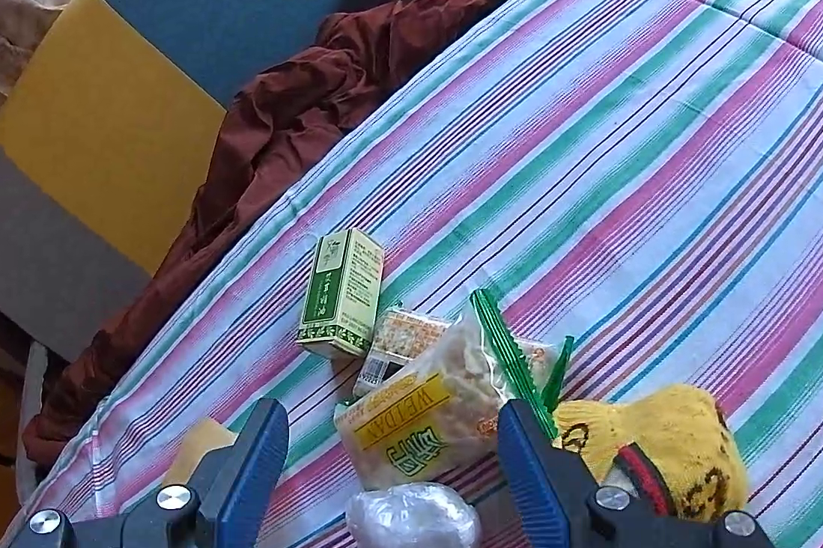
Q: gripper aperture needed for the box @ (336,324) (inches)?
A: About 1.6 in.
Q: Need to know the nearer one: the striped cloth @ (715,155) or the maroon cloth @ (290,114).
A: The striped cloth.
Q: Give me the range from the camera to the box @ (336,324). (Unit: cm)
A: About 24.1 cm.
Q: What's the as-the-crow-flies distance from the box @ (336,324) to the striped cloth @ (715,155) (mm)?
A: About 219 mm.
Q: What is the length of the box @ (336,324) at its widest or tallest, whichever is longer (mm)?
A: About 75 mm.
